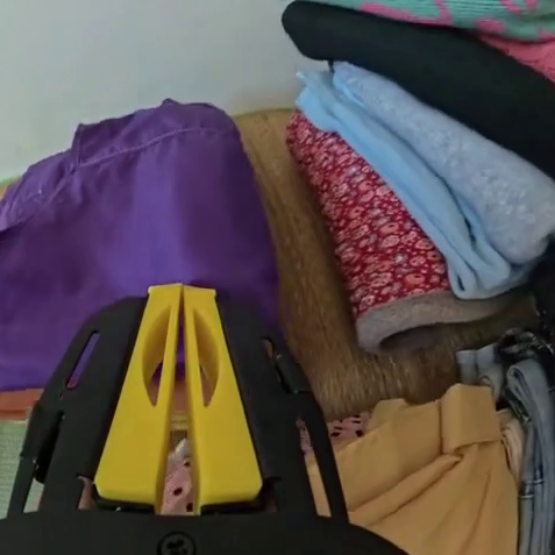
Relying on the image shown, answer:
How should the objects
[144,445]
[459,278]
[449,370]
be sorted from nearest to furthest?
[144,445] → [459,278] → [449,370]

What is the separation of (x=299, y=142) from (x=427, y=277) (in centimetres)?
30.0

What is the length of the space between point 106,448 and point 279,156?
0.53 metres

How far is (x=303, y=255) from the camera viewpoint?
42.8 cm

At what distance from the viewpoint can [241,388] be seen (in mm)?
79

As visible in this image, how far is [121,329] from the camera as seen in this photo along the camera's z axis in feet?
0.28

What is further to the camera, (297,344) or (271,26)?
(271,26)

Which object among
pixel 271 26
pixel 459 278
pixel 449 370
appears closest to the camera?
pixel 459 278

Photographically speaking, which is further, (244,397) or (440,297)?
(440,297)

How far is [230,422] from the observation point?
2.77 inches

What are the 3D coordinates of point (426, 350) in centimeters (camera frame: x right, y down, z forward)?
(18.6, 8.4, 38.4)

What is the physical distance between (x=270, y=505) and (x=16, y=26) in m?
0.61

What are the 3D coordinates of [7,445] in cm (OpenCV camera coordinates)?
(-28.5, 18.9, 24.1)

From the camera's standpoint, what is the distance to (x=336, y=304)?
1.305ft

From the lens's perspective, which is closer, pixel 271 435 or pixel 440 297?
pixel 271 435

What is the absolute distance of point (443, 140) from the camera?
292 millimetres

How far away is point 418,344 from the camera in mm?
384

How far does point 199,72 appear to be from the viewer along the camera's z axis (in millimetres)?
499

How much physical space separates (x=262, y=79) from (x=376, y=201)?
0.36 m

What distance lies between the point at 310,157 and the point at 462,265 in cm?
27.0

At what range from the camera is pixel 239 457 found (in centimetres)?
6.4

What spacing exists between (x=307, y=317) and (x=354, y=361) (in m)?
0.07

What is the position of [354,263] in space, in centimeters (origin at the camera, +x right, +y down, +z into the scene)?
(8.6, -1.6, 36.5)
